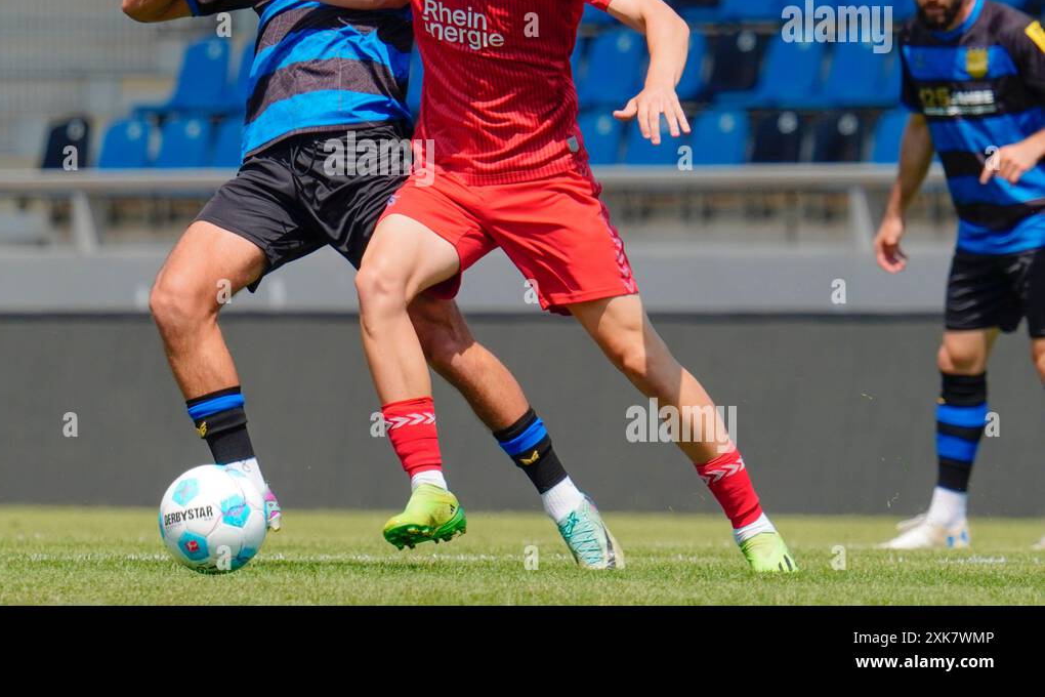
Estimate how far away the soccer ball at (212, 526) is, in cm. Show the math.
Edges: (157, 519), (267, 519)
Physical size ~ 30.6 cm
Apparent size = 267 - 157 = 110 px
Focal length ~ 2210 px
Distance = focal length * physical size / apparent size = 2210 * 30.6 / 110 = 614.8 cm
